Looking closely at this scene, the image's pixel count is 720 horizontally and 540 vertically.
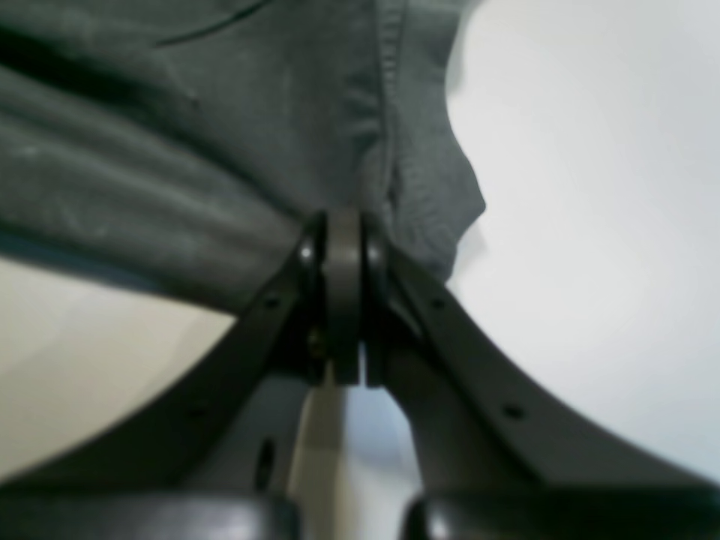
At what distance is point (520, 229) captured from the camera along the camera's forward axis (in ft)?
0.467

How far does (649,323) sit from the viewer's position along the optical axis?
0.503 ft

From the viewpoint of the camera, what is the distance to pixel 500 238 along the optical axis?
0.139 metres

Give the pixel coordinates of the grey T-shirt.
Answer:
(167, 165)

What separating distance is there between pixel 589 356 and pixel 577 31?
13.7 cm

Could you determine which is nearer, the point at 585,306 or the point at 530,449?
the point at 530,449

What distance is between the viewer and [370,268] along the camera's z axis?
94 mm

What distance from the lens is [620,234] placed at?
0.518 ft

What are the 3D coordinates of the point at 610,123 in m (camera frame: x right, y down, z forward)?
(0.103, -0.060, 0.170)

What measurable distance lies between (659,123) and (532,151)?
0.255ft

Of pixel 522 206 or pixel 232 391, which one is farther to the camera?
pixel 522 206

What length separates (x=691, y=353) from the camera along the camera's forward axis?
15.8 cm

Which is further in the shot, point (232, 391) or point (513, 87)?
point (513, 87)

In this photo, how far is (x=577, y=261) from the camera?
14.8 cm

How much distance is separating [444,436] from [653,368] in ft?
0.396

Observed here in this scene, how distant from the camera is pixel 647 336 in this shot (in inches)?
5.97

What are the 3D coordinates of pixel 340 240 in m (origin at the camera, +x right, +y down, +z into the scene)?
(-0.004, -0.007, 0.095)
